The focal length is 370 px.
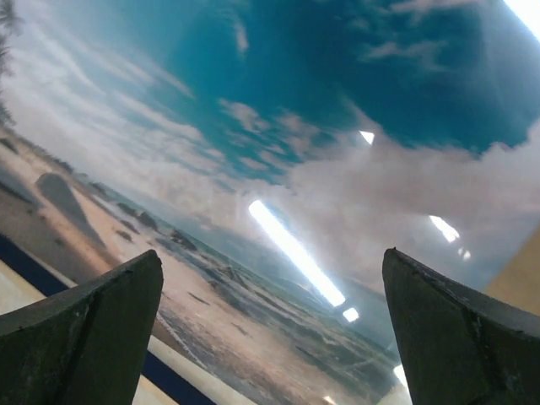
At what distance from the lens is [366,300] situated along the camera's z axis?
203mm

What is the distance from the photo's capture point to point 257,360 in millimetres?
256

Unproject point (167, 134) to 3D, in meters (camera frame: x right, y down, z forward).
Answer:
(-0.059, -0.039, 0.213)

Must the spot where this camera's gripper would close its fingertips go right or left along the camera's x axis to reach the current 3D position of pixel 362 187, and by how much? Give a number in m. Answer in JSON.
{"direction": "right", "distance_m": 0.044}

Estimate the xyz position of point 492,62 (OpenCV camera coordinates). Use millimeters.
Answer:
(86, -54, 138)

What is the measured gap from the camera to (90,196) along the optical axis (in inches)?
10.26

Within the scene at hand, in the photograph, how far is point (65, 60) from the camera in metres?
0.222

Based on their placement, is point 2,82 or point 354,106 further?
point 2,82

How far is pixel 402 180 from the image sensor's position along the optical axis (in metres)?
0.169

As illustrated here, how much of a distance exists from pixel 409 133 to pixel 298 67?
0.059 metres

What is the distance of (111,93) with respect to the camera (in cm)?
21.8

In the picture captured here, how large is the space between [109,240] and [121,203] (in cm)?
3.8

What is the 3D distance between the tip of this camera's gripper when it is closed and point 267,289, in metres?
0.086

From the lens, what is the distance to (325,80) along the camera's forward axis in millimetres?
166

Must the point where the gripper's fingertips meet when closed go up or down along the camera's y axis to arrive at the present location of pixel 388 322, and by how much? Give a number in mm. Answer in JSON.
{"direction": "down", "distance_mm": 46}

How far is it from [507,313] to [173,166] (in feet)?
0.609

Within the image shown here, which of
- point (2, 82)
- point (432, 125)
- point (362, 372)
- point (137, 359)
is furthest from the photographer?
point (2, 82)

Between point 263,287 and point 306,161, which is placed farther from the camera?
point 263,287

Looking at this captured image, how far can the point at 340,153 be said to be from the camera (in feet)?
0.579

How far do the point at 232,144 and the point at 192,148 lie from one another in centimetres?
2.6

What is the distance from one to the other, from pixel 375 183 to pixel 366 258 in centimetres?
4.3

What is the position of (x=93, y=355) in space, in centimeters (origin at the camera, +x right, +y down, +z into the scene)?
(-4.4, 3.8, 9.2)

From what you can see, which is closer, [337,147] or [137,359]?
[137,359]

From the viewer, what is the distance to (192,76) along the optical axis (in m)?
0.193

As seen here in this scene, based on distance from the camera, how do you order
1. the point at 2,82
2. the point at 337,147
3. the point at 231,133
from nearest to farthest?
1. the point at 337,147
2. the point at 231,133
3. the point at 2,82

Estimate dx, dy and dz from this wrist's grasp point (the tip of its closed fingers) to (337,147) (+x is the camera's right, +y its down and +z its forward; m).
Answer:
(0.031, -0.048, 0.027)

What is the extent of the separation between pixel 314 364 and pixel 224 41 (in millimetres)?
200
